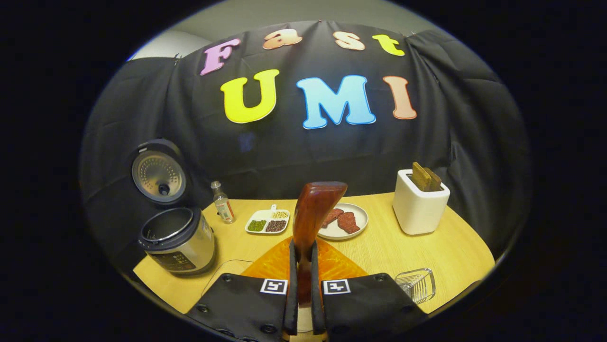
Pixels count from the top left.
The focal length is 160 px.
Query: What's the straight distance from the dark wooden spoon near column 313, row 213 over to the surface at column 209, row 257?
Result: It comes to 0.410 meters.
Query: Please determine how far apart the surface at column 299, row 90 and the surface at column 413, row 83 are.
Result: Straight line: 0.723 meters.
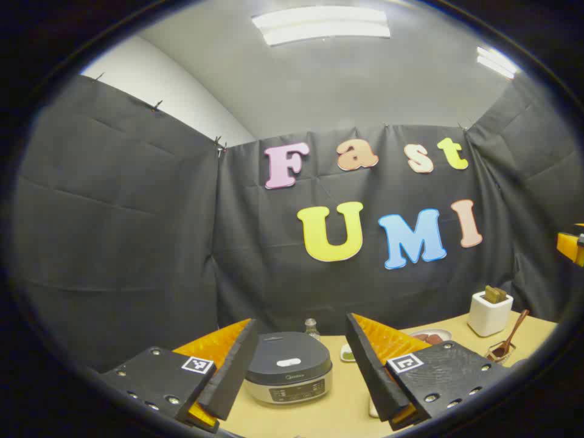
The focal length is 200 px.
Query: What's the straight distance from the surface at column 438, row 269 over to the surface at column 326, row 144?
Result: It comes to 1.103 meters.
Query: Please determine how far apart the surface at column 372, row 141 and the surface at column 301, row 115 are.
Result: Straight line: 2.145 meters.
